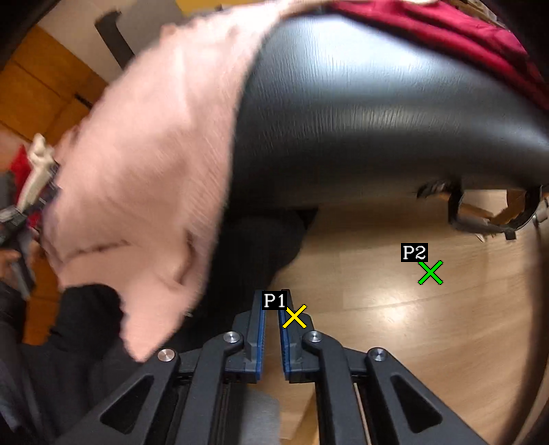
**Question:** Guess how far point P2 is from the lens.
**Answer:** 18.8 cm

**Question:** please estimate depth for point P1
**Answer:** 10.0 cm

